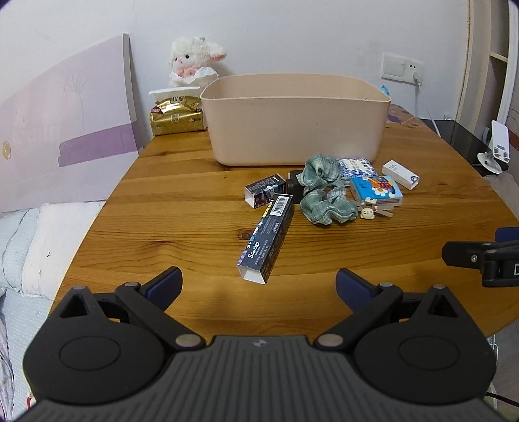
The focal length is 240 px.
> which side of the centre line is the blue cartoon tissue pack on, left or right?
right
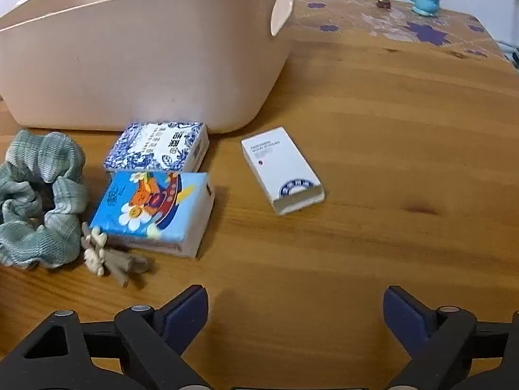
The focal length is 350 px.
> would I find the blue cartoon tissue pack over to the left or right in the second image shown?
left
